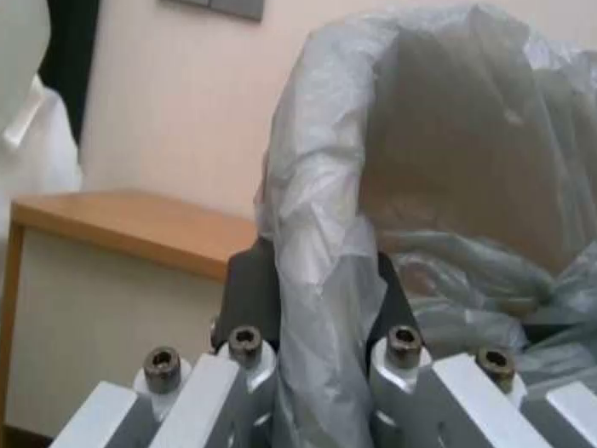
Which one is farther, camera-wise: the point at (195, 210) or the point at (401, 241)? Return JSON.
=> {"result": "point at (195, 210)"}
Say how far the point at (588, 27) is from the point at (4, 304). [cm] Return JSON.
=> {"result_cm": 84.2}
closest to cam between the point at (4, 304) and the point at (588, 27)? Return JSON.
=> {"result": "point at (4, 304)"}
